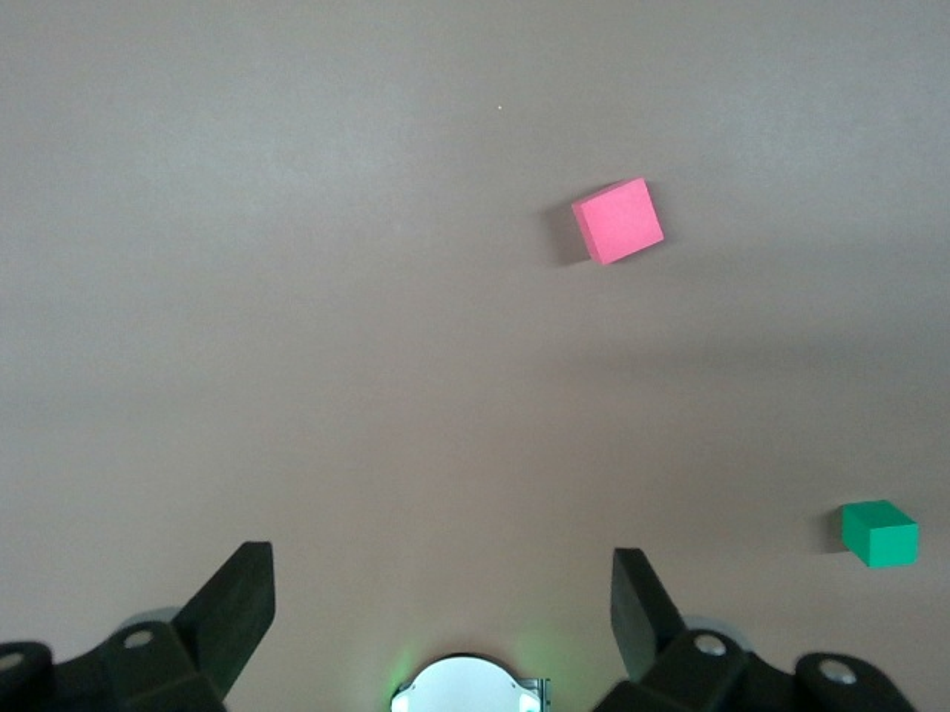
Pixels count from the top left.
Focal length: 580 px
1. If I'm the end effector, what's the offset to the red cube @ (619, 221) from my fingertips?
Right: 0.136m / up: 0.157m / forward: 0.368m.
